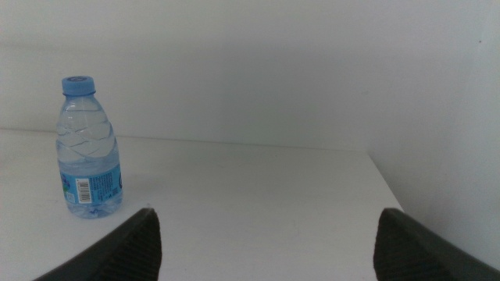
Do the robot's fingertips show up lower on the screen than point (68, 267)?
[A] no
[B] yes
[A] no
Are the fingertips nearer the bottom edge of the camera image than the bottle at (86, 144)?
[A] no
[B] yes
[B] yes
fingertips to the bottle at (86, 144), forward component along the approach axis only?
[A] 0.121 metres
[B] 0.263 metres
[B] 0.263 metres
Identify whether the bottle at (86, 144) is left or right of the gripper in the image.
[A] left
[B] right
[A] left
